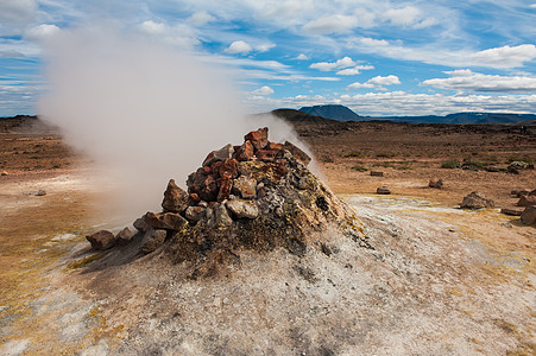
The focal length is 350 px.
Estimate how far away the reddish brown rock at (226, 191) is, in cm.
478.5
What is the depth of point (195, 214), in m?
4.656
